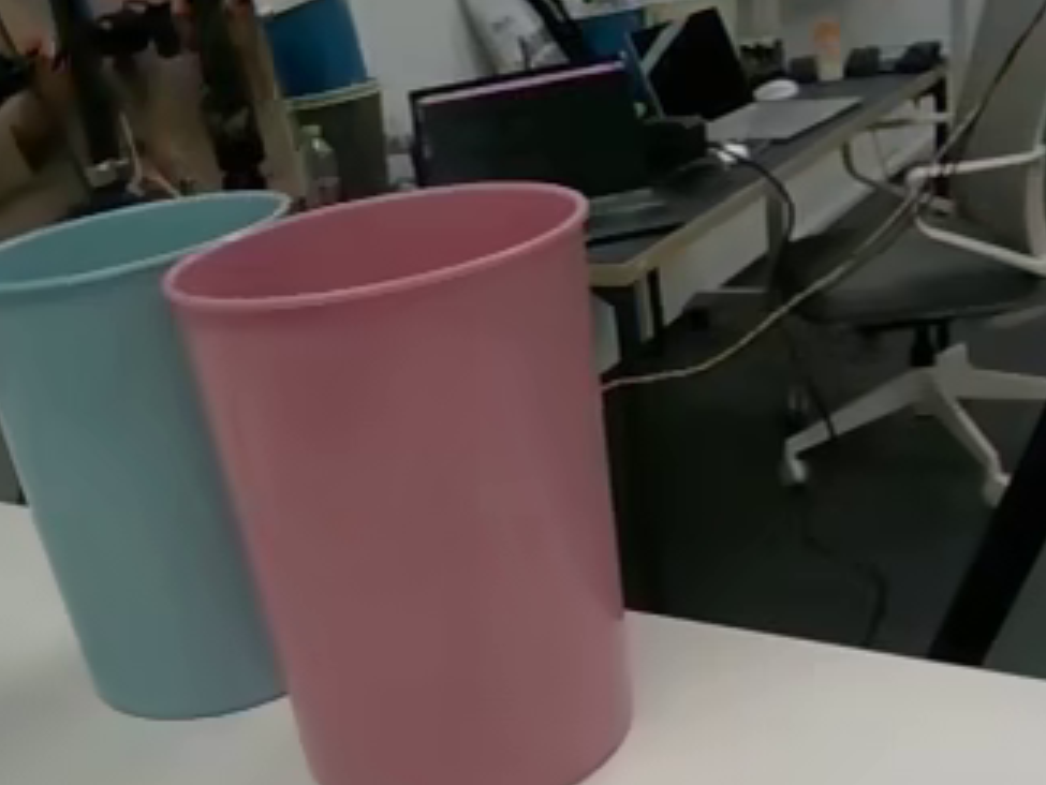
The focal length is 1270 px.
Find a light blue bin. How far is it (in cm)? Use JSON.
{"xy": [98, 400], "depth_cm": 54.3}
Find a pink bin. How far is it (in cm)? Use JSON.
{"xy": [413, 452], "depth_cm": 43.6}
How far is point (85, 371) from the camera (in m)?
0.538
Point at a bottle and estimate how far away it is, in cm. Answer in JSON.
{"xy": [317, 172], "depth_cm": 167.4}
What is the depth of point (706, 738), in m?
0.520
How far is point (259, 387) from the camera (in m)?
0.440
